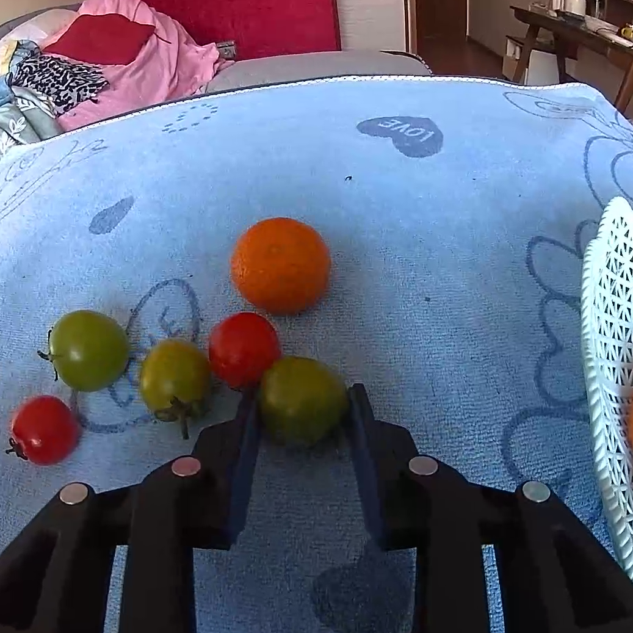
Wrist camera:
**Question:** Which of the green fruit at 303,399 or the green tomato at 86,341 would a right-to-left scan of the image pass over first?
**Answer:** the green fruit

**Question:** Pulling the green tomato at 86,341 to centre it in the picture: is the leading edge its left or right side?
**Answer:** right

